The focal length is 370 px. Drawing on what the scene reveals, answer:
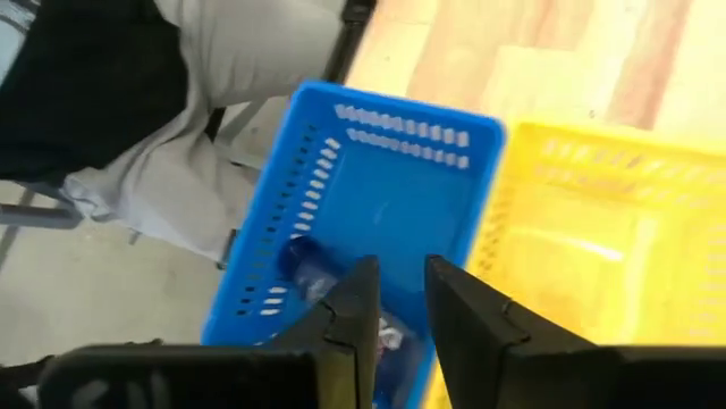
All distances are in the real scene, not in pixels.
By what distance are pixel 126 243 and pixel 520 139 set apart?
147.4cm

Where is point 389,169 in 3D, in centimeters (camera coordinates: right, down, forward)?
(1.5, -2.3, 23.1)

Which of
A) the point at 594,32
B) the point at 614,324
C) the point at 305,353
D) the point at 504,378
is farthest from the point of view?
the point at 594,32

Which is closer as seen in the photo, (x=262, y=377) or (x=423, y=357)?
(x=262, y=377)

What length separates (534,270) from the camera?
0.20m

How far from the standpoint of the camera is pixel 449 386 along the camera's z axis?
0.277ft

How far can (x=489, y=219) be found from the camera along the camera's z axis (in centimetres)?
15.9

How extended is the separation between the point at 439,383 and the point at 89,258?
5.266ft

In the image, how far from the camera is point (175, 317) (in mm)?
1182

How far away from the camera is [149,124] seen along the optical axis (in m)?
0.56

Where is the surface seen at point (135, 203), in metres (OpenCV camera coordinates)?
(-0.359, -0.005, 0.571)

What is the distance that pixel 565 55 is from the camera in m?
0.21

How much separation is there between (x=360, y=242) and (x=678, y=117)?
186mm

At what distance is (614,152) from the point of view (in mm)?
157

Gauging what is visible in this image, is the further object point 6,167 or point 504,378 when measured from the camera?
point 6,167

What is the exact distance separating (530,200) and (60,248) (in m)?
1.76

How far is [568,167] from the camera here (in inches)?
7.05
